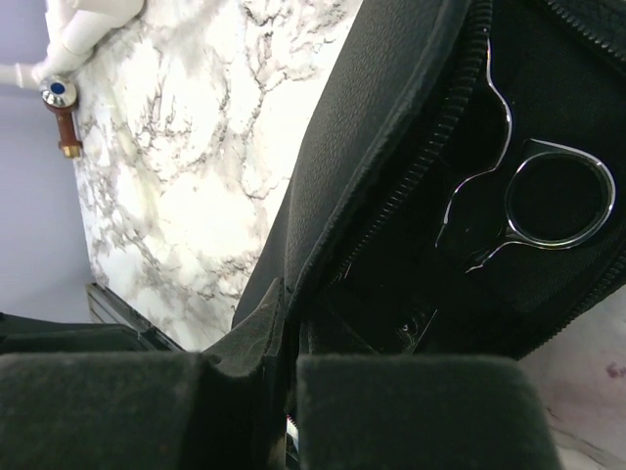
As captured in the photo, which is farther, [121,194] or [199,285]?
[121,194]

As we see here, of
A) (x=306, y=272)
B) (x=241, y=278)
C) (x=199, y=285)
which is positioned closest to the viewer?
(x=306, y=272)

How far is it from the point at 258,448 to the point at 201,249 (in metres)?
0.24

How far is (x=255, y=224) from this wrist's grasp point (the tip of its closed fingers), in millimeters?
86

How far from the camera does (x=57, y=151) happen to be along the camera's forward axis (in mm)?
619

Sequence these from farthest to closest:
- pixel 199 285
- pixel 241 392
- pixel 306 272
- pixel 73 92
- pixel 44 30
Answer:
1. pixel 44 30
2. pixel 73 92
3. pixel 199 285
4. pixel 306 272
5. pixel 241 392

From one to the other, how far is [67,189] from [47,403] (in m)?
0.73

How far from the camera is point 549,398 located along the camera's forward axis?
0.12 meters

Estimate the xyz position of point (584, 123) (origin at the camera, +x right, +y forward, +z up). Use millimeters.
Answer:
(64, 90, 27)

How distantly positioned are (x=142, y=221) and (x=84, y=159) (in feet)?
0.75

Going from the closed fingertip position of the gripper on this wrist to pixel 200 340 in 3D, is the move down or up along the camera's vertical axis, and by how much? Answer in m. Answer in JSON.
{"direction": "down", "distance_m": 0.067}

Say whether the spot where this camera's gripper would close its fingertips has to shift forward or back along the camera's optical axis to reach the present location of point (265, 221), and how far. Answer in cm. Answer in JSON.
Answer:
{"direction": "forward", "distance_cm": 6.7}

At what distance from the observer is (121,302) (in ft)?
1.68

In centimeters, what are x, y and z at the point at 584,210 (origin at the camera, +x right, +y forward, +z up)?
(6.6, 9.3, 0.7)

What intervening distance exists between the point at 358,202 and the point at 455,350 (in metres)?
0.06

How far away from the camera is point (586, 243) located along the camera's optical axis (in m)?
0.09

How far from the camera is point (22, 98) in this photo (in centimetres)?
58.3

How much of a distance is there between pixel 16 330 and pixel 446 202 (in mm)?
244

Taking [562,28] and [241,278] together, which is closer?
[562,28]

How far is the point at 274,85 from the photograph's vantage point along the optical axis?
7.50 inches

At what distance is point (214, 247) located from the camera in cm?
27.0

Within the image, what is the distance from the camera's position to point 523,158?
0.323 ft

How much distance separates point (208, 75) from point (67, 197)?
0.53 metres

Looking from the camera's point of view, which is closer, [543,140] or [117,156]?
[543,140]

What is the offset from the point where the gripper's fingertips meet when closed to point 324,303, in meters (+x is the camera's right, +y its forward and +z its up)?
(0.009, -0.036, 0.000)

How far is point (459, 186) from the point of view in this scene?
109 mm

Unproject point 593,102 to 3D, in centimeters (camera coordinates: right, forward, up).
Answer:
(6.4, 8.8, 3.1)
